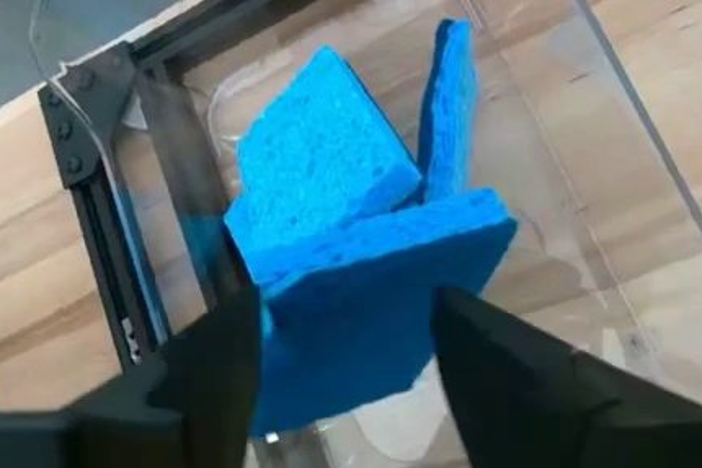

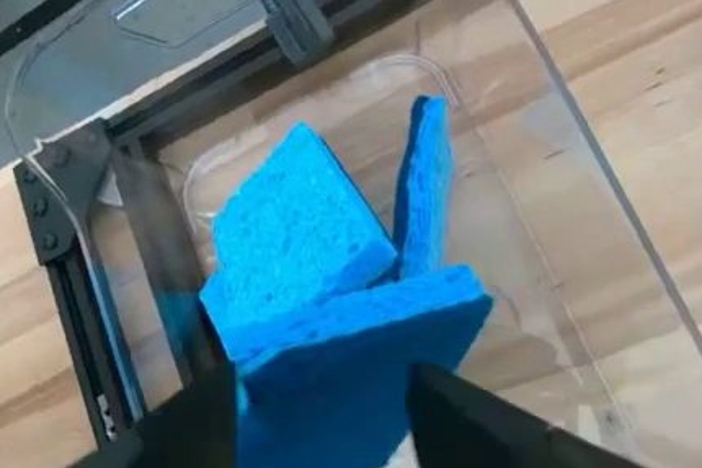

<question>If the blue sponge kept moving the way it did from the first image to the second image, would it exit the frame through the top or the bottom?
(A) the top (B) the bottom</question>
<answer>(B) the bottom</answer>
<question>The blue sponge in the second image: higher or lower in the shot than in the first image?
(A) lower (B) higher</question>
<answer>(A) lower</answer>
